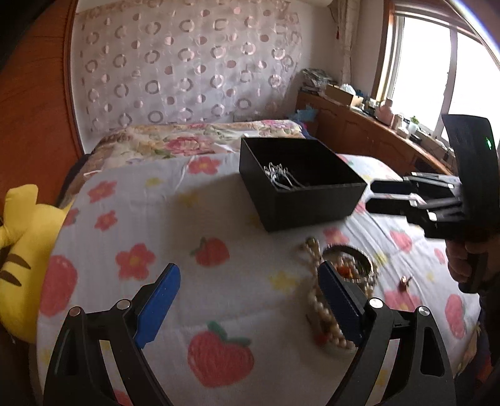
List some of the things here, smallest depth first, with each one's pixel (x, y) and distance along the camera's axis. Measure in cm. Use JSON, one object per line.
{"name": "floral bedspread", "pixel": [236, 330], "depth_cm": 12.8}
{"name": "metal bangle bracelet", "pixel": [368, 273], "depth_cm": 16.0}
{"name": "pearl bead necklace", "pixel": [361, 270], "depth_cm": 16.4}
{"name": "black open box", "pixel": [332, 190], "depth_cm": 18.6}
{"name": "silver metal jewelry", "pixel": [280, 176], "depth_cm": 25.4}
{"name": "floral bedspread", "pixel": [131, 145], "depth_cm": 85.3}
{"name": "pink bottle", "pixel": [384, 113], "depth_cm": 119.2}
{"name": "cardboard box", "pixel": [342, 97], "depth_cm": 138.1}

